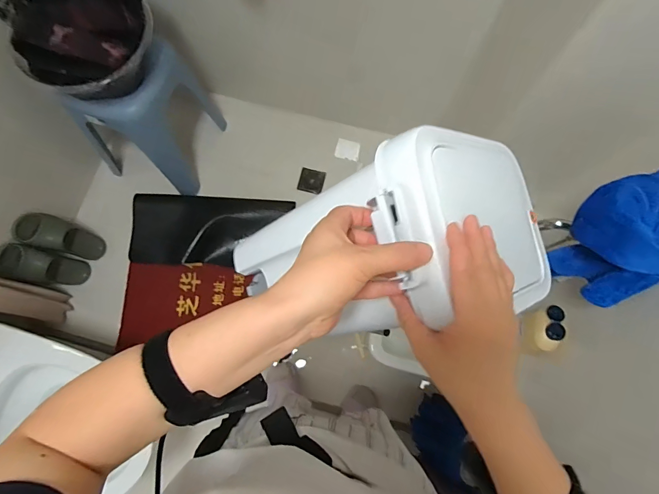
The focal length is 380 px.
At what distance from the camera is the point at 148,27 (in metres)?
0.968

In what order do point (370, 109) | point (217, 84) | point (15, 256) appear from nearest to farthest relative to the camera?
point (15, 256) < point (217, 84) < point (370, 109)

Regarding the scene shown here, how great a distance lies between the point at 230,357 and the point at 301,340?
0.053 m

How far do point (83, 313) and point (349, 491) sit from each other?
1.412 metres

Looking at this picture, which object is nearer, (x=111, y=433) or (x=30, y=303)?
(x=111, y=433)

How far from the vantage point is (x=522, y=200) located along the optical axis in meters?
0.457

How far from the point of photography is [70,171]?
1.382 metres

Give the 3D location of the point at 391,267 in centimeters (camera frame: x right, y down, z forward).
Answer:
(4.6, 1.5, 28.1)

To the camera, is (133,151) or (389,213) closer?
(389,213)

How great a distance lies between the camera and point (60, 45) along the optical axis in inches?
34.47

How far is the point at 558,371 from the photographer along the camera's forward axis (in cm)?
80.2

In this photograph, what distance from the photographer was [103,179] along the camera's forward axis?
1436mm

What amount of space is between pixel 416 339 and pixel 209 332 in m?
0.172

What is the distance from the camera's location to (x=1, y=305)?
116.2cm

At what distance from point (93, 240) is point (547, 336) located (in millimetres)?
1406

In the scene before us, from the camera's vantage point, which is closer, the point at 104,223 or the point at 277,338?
the point at 277,338

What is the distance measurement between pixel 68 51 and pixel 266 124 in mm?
639

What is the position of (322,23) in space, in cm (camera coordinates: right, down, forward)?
(-2.2, -74.1, 125.1)

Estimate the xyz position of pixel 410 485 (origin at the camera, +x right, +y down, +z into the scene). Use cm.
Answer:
(8.8, 25.9, 41.1)

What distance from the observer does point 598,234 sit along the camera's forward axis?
52.0 cm

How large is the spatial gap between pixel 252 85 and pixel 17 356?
106.5cm

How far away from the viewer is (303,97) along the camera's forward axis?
1.368 meters

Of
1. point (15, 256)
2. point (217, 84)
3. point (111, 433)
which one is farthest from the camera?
point (217, 84)
